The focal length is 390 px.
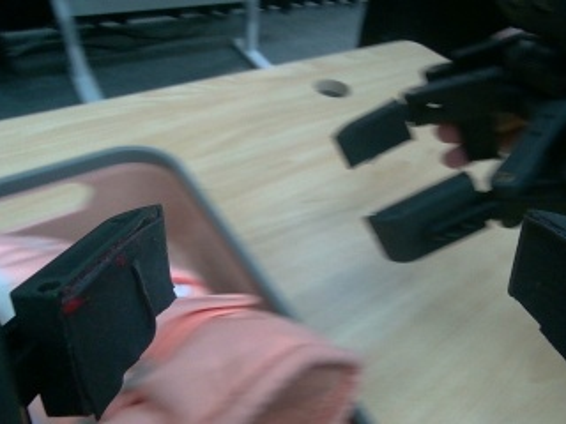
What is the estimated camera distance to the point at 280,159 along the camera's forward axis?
0.407m

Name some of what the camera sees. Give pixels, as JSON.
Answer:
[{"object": "glove", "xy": [239, 363]}]

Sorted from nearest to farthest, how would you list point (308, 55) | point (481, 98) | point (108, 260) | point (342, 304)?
point (108, 260)
point (481, 98)
point (342, 304)
point (308, 55)

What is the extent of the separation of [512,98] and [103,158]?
9.31 inches

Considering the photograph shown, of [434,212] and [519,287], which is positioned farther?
[434,212]

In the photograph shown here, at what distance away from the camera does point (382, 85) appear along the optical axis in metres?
0.542

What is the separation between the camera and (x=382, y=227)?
0.449 ft

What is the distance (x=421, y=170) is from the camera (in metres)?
0.414

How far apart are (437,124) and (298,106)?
0.296 meters

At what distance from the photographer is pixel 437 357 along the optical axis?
0.875 feet

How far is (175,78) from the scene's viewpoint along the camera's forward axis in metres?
1.687

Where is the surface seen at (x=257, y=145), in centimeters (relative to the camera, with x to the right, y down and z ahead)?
(-2.7, -7.2, 42.0)

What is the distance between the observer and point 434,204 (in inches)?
5.13

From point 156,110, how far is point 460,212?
398mm

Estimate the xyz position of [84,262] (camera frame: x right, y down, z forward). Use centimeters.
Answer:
(-3.5, 0.9, 6.9)

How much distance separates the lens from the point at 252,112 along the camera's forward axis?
46.4cm

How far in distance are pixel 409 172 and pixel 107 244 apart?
37.7 centimetres

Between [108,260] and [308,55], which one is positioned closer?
[108,260]
